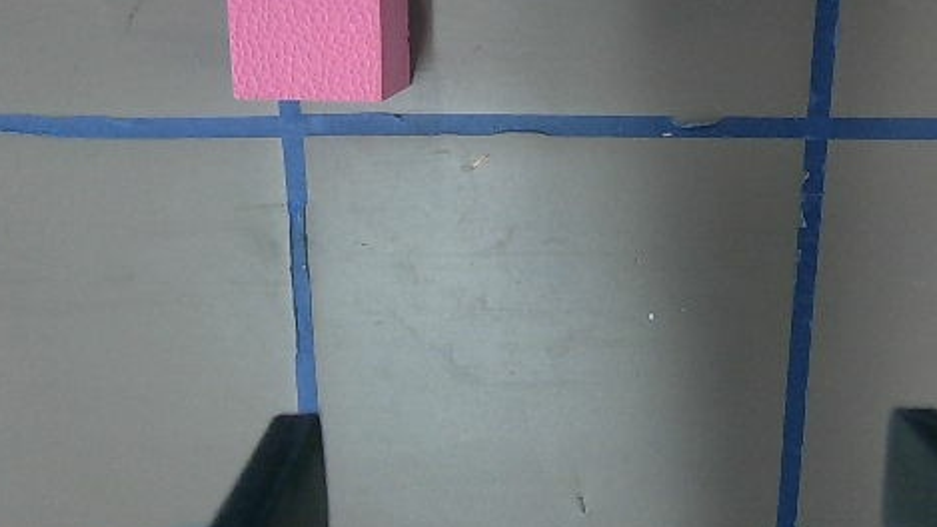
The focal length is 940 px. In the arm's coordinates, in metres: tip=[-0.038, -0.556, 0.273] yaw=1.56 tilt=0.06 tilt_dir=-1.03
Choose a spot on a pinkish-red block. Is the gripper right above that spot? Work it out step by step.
Pinkish-red block: pixel (318, 22)
Spot straight below the gripper: (604, 143)
Error right in the image ≈ -0.110 m
Error up in the image ≈ 0.059 m
Image right, in the arm's axes = (cos(yaw), sin(yaw)) = (cos(1.56), sin(1.56)) = (0.011, 1.000)
Image up, in the arm's axes = (-sin(yaw), cos(yaw)) = (-1.000, 0.011)
Move = error right × image right + error up × image up = -0.110 × (0.011, 1.000) + 0.059 × (-1.000, 0.011) = (-0.060, -0.109) m
Target = tip + move = (-0.038, -0.556) + (-0.060, -0.109) = (-0.098, -0.665) m
Length of the move = √((-0.060)² + (-0.109)²) = 0.124 m
Lined up (within 0.02 m)? 0.124 ≥ 0.02, so no
